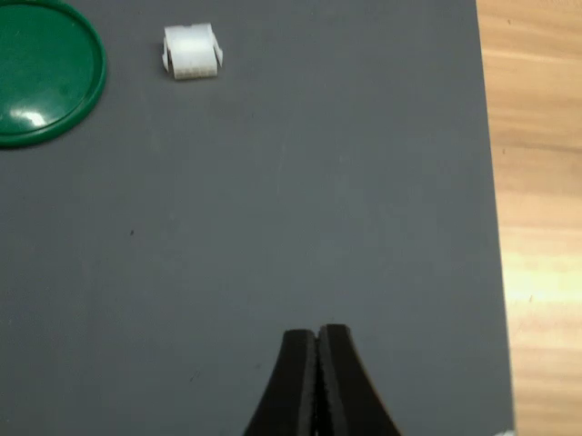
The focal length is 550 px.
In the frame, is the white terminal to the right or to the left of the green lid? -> right
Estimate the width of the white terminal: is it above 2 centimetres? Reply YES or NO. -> YES
